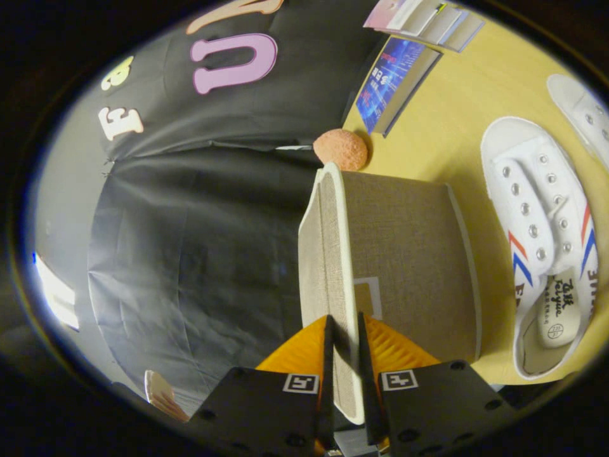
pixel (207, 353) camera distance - 22.0 in.
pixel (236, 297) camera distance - 25.9 in.
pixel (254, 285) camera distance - 26.7 in.
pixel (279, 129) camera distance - 32.8 in.
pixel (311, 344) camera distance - 3.9 in.
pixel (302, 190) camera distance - 33.3 in.
